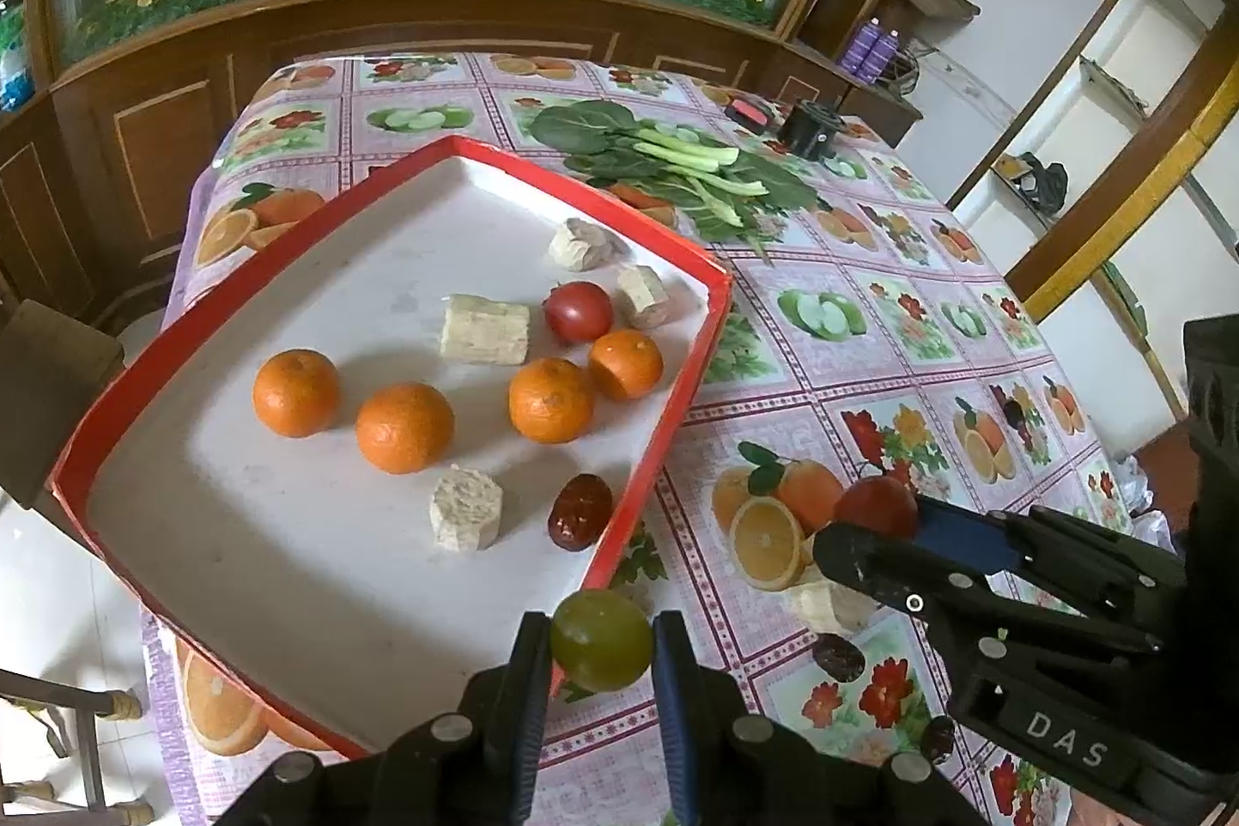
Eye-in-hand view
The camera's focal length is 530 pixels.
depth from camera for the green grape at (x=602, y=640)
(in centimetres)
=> Maybe 10.8 centimetres.
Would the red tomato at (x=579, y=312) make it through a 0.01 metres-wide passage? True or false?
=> false
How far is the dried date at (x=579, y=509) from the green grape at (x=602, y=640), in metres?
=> I get 0.090 metres.
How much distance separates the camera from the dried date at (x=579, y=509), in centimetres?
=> Estimated at 19.4 centimetres.
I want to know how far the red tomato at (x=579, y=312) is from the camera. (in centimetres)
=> Roughly 22.9 centimetres from the viewpoint.
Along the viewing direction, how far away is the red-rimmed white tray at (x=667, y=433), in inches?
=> The depth is 8.3 inches.
